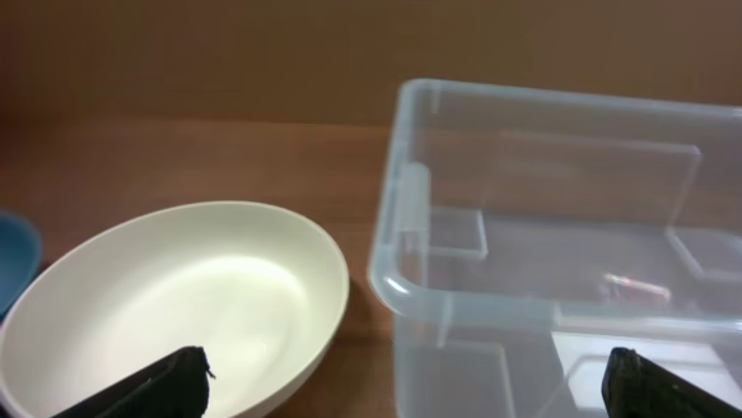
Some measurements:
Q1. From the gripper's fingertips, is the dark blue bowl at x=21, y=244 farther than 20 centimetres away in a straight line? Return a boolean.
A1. true

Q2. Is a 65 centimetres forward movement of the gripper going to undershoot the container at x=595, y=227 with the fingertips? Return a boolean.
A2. false

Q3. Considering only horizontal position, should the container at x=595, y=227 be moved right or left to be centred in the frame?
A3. left

